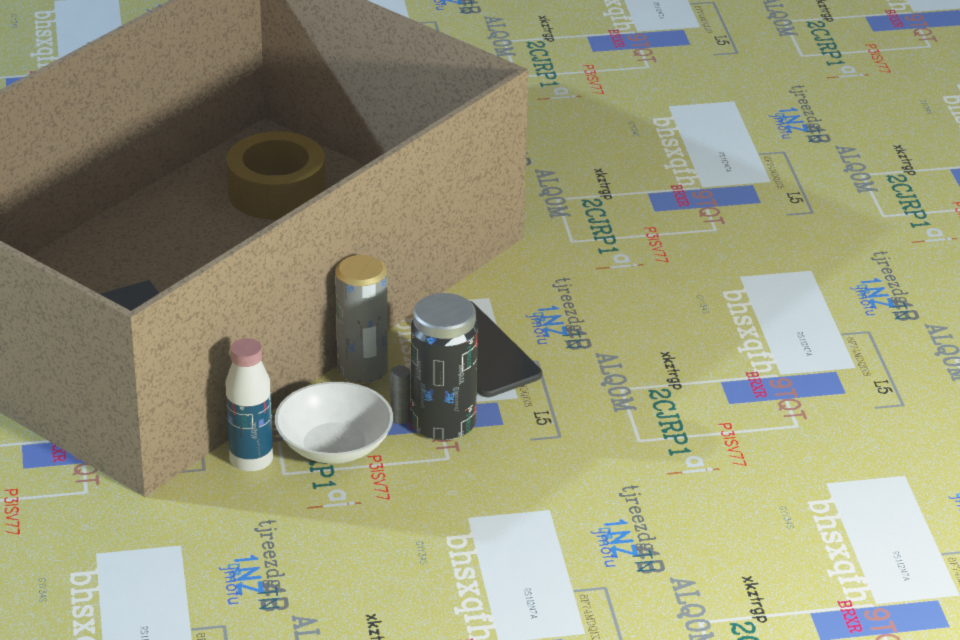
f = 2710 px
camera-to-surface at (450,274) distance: 9.7 ft
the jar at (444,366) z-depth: 8.9 ft
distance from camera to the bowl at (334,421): 9.1 ft
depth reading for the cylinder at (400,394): 9.1 ft
